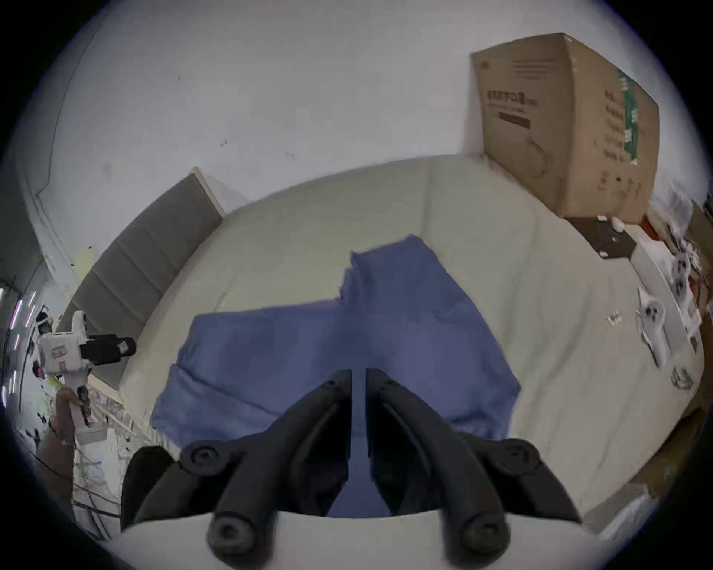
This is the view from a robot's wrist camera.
In this photo, of pixel (348, 192) and pixel (388, 265), the one closer to the camera is pixel (388, 265).
Measured from the camera, pixel (239, 273) is 562mm away.
From the viewpoint of this photo, pixel (456, 202) is 507mm away.
The depth of pixel (387, 136) is 802mm.
The depth gap between pixel (450, 165) and the farther pixel (181, 202) is 114mm.
